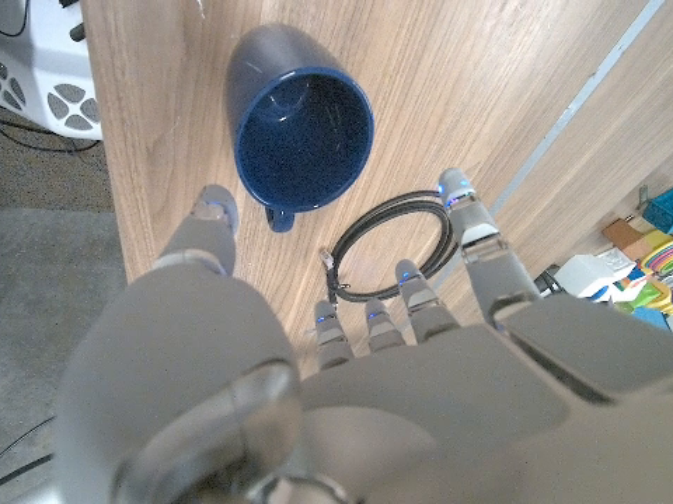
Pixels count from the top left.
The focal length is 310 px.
> Tell me the distance between the cup at (303, 125) and the spot at pixel (282, 44). No need to be exact.
77 mm
> Tell me the distance between the spot at pixel (581, 252) and the spot at pixel (631, 116). No need to be exact.
419 mm
> Tell me the distance between the spot at pixel (546, 104) and the spot at pixel (44, 79). No need to be exact.
903 mm
